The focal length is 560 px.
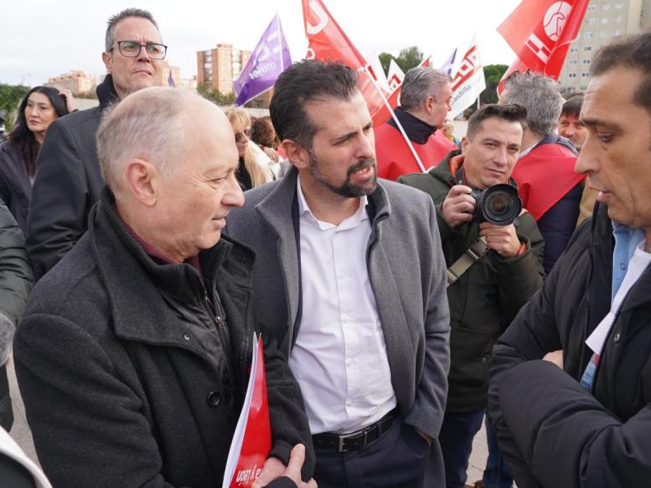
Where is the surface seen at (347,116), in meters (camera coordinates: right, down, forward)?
(0.08, -0.49, 2.15)

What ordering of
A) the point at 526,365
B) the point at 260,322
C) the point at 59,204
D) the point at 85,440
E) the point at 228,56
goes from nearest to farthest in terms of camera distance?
the point at 85,440, the point at 526,365, the point at 260,322, the point at 59,204, the point at 228,56

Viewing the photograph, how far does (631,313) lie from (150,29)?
2.64 meters

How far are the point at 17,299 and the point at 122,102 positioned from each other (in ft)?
4.08

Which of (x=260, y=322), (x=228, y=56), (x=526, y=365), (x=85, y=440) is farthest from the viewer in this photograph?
(x=228, y=56)

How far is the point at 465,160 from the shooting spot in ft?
9.56

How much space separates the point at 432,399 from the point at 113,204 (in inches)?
54.7

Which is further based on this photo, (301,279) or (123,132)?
(301,279)

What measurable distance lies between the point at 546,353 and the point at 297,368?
2.81 ft

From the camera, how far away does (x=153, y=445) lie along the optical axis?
1.30 metres

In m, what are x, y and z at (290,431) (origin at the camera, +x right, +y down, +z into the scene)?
(-0.10, 0.55, 1.64)

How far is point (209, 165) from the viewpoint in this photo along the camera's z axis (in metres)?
1.47

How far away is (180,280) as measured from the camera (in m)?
1.42

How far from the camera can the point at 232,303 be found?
1657mm

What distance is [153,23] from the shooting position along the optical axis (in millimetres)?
2969

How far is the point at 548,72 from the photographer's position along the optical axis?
5313 mm

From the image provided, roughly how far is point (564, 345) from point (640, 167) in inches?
21.5

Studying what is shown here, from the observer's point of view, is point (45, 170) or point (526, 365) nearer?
point (526, 365)

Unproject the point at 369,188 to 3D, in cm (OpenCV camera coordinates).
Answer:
(17, -21, 211)

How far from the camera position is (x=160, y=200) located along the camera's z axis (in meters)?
1.44

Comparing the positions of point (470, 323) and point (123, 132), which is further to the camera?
point (470, 323)

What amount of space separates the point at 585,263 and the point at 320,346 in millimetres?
922

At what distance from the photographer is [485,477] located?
3209mm
